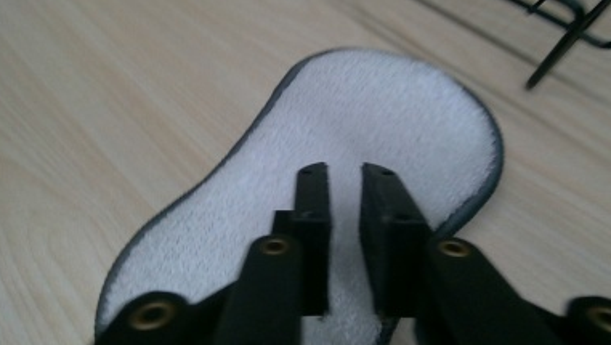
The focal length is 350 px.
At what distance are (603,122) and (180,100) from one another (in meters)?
0.19

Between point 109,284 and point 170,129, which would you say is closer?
point 109,284

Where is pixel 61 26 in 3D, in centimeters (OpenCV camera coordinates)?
(-14.0, -8.4, 19.8)

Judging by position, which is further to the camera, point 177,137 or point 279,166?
point 177,137

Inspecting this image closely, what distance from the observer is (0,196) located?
0.15 meters

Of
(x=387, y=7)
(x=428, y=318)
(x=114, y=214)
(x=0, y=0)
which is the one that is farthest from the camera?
(x=0, y=0)

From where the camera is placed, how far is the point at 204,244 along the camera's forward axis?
0.12 m

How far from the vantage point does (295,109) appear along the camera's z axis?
0.15 meters

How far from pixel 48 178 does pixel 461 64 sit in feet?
0.65

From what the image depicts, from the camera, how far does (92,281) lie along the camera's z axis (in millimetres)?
133

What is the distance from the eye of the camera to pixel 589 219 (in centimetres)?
13.3

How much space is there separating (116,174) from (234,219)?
0.07 metres

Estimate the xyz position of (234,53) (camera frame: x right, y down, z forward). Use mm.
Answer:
(-37, -62, 181)

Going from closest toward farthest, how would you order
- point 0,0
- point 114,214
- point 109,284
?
1. point 109,284
2. point 114,214
3. point 0,0

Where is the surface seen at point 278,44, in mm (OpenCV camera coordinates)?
(-14, -68, 182)

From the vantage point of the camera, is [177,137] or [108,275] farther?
[177,137]

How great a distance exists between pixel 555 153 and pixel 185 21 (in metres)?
0.20

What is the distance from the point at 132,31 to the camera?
0.19 meters

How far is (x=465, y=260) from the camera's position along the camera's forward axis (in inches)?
2.53

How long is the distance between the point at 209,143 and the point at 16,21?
0.501 ft

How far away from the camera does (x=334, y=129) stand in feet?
0.47

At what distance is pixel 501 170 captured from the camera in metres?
0.14

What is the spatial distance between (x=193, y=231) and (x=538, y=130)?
151mm
